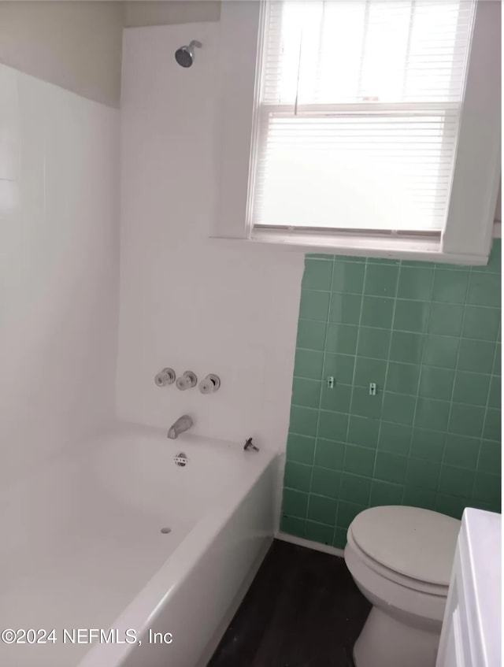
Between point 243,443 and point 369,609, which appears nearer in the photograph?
point 369,609

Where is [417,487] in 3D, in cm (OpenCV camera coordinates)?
(66, 61, 202)

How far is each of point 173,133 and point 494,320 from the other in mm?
1456

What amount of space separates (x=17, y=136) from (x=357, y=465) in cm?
174

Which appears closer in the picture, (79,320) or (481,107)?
(481,107)

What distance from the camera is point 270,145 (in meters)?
2.03

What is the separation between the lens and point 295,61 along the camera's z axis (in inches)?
76.2

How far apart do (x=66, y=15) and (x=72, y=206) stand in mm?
658

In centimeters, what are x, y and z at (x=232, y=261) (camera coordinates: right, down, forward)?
(-8, -30, 212)

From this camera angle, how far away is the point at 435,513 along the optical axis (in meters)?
1.72

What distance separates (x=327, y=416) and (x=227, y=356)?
50 centimetres

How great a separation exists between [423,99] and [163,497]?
1.88 meters

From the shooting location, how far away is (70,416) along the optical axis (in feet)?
6.96

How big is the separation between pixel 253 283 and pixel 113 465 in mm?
1007

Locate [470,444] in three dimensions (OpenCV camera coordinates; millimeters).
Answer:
(827, 420, 1929)

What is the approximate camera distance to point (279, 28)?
1930 mm

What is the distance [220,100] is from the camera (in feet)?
6.58

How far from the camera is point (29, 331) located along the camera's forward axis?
183 centimetres

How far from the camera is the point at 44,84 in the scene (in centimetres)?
175

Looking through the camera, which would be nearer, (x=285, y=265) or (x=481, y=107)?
(x=481, y=107)

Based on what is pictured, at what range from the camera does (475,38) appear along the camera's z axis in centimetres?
167
